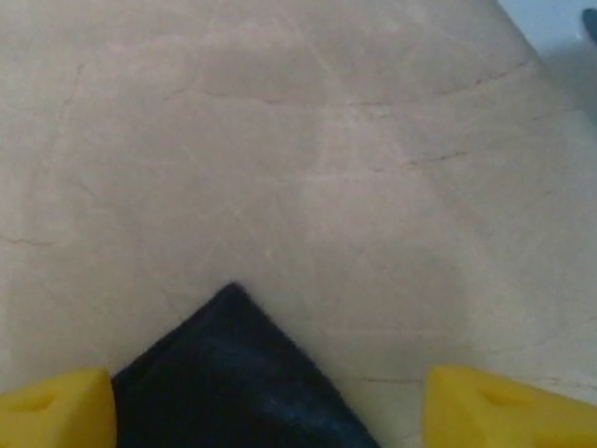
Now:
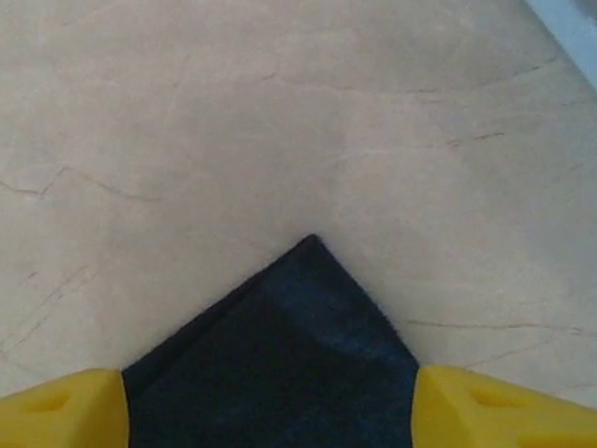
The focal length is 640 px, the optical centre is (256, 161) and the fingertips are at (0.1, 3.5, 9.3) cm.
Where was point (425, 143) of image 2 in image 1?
[374, 167]
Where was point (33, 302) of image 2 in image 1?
out of view
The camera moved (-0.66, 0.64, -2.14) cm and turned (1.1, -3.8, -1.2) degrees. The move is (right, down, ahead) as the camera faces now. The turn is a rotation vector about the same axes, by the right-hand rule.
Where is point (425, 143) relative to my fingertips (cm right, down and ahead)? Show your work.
Same point in image 1: (374, 167)
Lens distortion: small
With the camera's turn undone = (374, 167) rotated by (-1.1, 3.8, 1.2) degrees = (418, 182)
Disparity in y = 182 - 143 = 39 px
Pixels from centre = 182 - 161 = 21 px
Depth = (focal length * move down - pixels from centre * move ahead) / disparity = (640 * 0.64 - 21 * (-2.14)) / 39 = (409.6 - (-44.94)) / 39 = 454.54 / 39 = 11.7 cm
Right of the camera = (x - centre x) * depth / focal length = (425 - 256) * 11.7 / 640 = 3.1 cm
Down from the camera = (y - centre y) * depth / focal length = (143 - 161) * 11.7 / 640 = -0.3 cm
From the fingertips = (right, down, depth) - fingertips = (3.1, -0.3, 11.7) - (0.1, 3.5, 9.3) = (3.0, -3.8, 2.4) cm
Is that point where the fingertips would close? no
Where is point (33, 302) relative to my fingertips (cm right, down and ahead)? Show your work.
Same point in image 1: out of view, so can't triangulate
Depth by eye: about 12.0 cm
Right of the camera = (x - centre x) * depth / focal length = (33 - 256) * 12.0 / 640 = -4.2 cm
Down from the camera = (y - centre y) * depth / focal length = (302 - 161) * 12.0 / 640 = 2.6 cm
From the fingertips = (right, down, depth) - fingertips = (-4.2, 2.6, 12.0) - (0.1, 3.5, 9.3) = (-4.3, -0.9, 2.7) cm
Is that point where the fingertips would close? no
